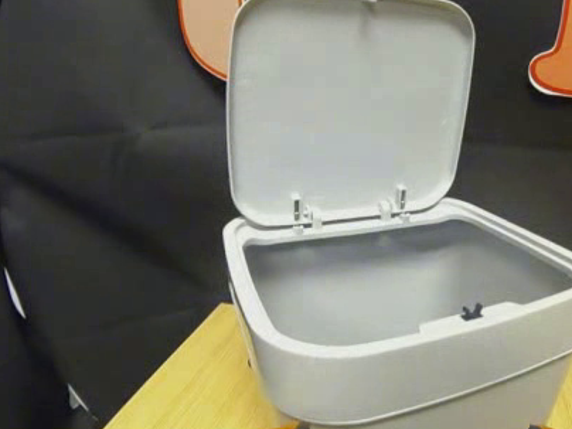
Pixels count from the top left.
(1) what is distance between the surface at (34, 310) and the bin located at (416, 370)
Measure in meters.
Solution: 0.797
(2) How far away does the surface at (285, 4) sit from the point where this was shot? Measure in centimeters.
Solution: 30.9
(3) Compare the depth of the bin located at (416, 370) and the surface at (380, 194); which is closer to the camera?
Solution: bin located at (416, 370)
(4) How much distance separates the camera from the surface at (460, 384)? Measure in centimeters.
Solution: 21.3
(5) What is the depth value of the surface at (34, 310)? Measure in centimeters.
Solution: 76.2
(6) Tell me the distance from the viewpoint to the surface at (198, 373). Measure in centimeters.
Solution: 63.6
